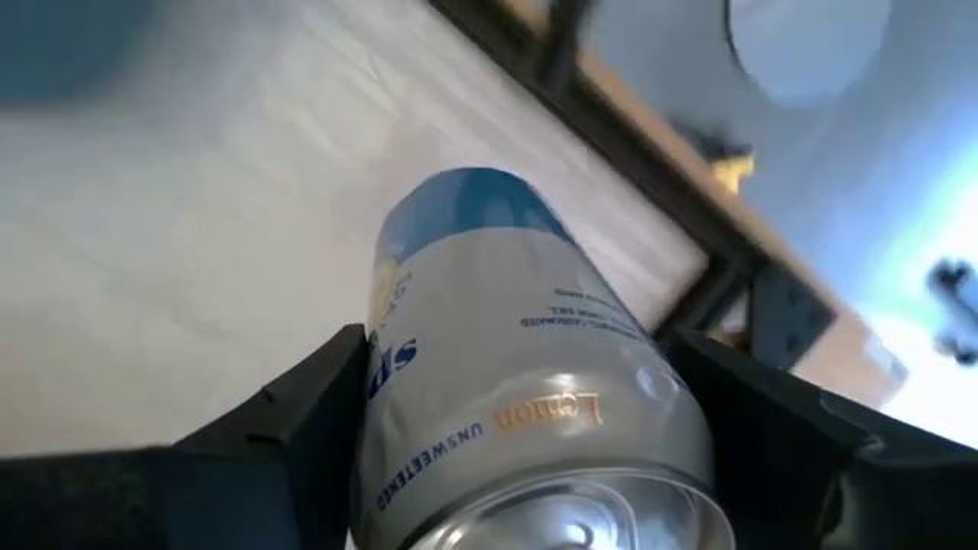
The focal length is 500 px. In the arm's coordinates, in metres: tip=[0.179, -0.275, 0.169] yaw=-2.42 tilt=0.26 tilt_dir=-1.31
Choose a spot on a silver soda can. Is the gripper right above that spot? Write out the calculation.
Silver soda can: pixel (535, 449)
Spot straight below the gripper: (536, 362)
Offset right in the picture ≈ -0.009 m
Offset up in the picture ≈ 0.002 m
Picture right, in the arm's axes = (cos(yaw), sin(yaw)) = (cos(-2.42), sin(-2.42)) = (-0.751, -0.661)
Picture up, in the arm's axes = (-sin(yaw), cos(yaw)) = (0.661, -0.751)
Move = offset right * picture right + offset up * picture up = -0.009 * (-0.751, -0.661) + 0.002 * (0.661, -0.751) = (0.008, 0.004) m
Target = tip + move = (0.179, -0.275) + (0.008, 0.004) = (0.187, -0.271) m
Length of the move = sqrt(0.008^2 + 0.004^2) = 0.009 m
Lined up (within 0.02 m)? 0.009 < 0.02, so yes
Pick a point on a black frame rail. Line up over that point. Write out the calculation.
Black frame rail: pixel (789, 318)
Spot straight below the gripper: (536, 362)
Offset right in the picture ≈ 0.187 m
Offset up in the picture ≈ -0.028 m, ignoring height (the point only appears above the landing spot because of the viewpoint)
Picture right, in the arm's axes = (cos(yaw), sin(yaw)) = (cos(-2.42), sin(-2.42)) = (-0.751, -0.661)
Picture up, in the arm's axes = (-sin(yaw), cos(yaw)) = (0.661, -0.751)
Move = offset right * picture right + offset up * picture up = 0.187 * (-0.751, -0.661) + (-0.028) * (0.661, -0.751) = (-0.159, -0.103) m
Target = tip + move = (0.179, -0.275) + (-0.159, -0.103) = (0.020, -0.378) m
Length of the move = sqrt((-0.159)^2 + (-0.103)^2) = 0.189 m
Lined up already (within 0.02 m)? 0.189 >= 0.02, so no
